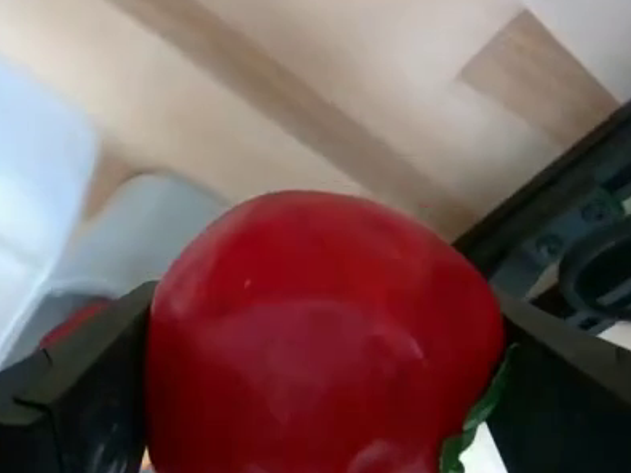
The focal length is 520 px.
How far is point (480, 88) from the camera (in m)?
0.199
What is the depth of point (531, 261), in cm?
21.0
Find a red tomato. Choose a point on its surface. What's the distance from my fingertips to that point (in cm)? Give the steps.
Where the fingertips would meet: at (314, 306), depth ≈ 10.9 cm
Red tomato: at (326, 334), depth ≈ 7.5 cm
Forward = object depth - fingertip depth = 7.5 - 10.9 = -3.4 cm
Right of the fingertips ≈ -0.1 cm
Down from the fingertips ≈ -0.2 cm
Total distance = sqrt(forward^2 + right^2 + down^2) = sqrt((-3.4)^2 + (-0.1)^2 + (-0.2)^2) = 3.4 cm
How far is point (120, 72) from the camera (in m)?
0.201
